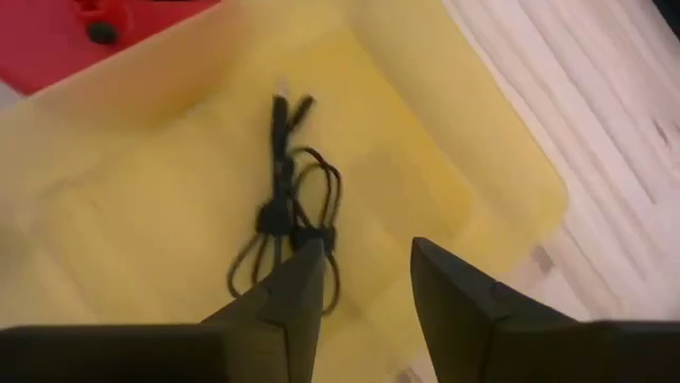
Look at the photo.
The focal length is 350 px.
What lateral correction lines the TCP up with the yellow tray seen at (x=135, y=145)?
[A] 0.128 m to the right [B] 0.128 m to the left
[B]
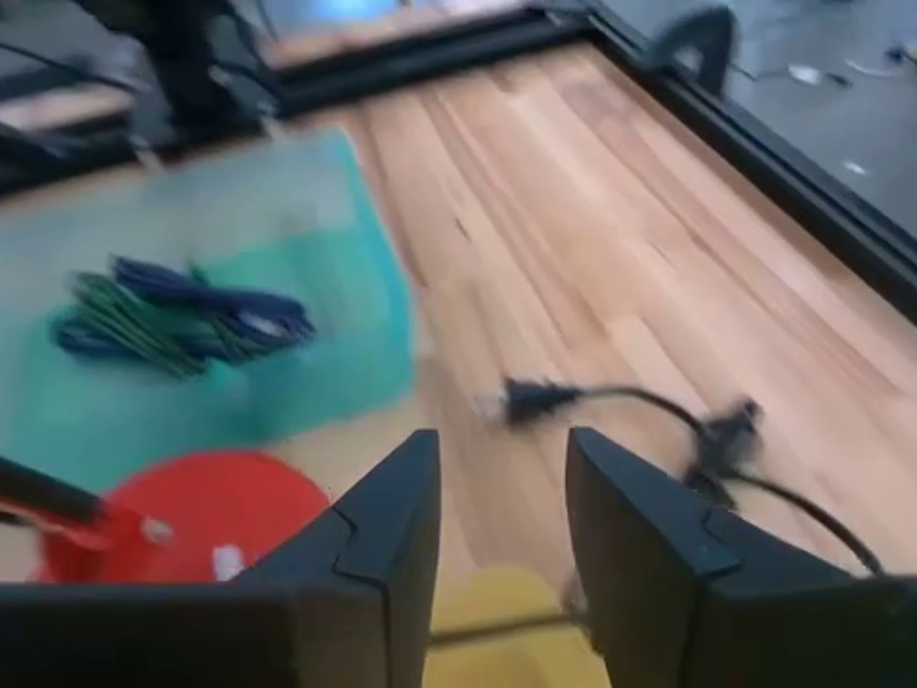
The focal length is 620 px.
What lateral correction lines the TCP up with the teal tray seen at (x=264, y=213)?
[A] 0.142 m to the left [B] 0.142 m to the right
[A]
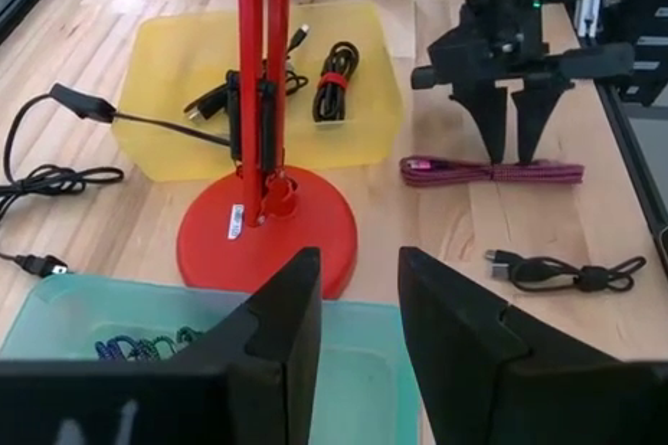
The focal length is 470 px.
What lateral correction lines the TCP up with the teal bin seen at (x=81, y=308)?
[A] 0.187 m to the left [B] 0.187 m to the right
[A]
